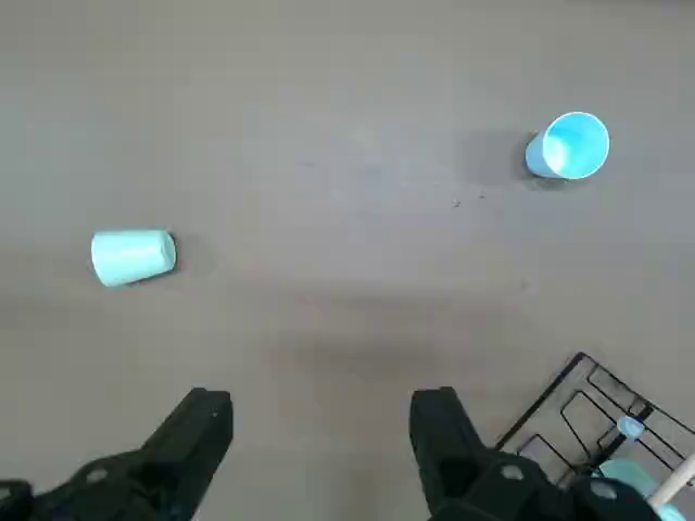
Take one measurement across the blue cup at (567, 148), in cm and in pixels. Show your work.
Real size ≈ 8.2 cm
Opposite edges: (567, 113), (567, 178)
Size in the image = 178 − 113 = 65 px
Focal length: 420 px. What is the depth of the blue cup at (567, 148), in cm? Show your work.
Distance = focal length × real size ÷ size in the image = 420 × 8.2 ÷ 65 = 53.0 cm
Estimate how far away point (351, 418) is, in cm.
61.5
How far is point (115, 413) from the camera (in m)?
0.624
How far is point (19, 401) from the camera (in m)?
0.626
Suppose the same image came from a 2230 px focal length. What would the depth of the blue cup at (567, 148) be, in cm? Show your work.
Distance = focal length × real size ÷ size in the image = 2230 × 8.2 ÷ 65 = 281.3 cm
